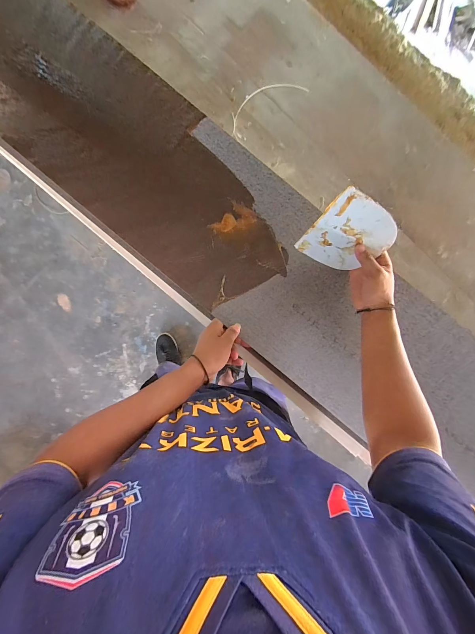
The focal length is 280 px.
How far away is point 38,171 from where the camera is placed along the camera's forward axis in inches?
20.35

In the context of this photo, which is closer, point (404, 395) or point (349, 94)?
point (404, 395)

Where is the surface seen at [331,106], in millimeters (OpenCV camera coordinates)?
(192, -430, 568)

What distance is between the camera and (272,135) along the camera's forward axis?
1.913 feet

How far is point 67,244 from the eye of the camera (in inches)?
52.18

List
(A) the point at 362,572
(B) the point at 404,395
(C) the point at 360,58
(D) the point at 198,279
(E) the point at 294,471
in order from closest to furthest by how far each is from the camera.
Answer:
(A) the point at 362,572 < (E) the point at 294,471 < (B) the point at 404,395 < (D) the point at 198,279 < (C) the point at 360,58

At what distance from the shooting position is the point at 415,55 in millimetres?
817

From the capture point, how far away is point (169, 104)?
54.5 centimetres

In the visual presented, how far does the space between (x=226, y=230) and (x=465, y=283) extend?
0.510 metres

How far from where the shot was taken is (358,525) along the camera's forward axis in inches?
8.32

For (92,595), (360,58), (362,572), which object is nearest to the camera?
(92,595)

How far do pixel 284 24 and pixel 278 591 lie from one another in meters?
0.868

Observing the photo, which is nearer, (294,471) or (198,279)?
(294,471)

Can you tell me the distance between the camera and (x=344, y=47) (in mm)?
578

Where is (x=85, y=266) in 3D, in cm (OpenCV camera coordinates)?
(-73.4, -24.1, 133.6)

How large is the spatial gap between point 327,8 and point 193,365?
1139 millimetres

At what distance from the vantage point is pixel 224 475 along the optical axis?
25.4 cm

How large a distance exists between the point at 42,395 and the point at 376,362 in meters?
1.517

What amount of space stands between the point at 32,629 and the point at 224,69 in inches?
32.00

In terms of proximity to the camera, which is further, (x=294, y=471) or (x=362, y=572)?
(x=294, y=471)

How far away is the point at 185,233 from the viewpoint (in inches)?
21.58

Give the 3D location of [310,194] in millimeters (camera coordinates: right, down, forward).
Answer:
(153, -258, 582)

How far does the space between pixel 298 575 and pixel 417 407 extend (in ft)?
1.011
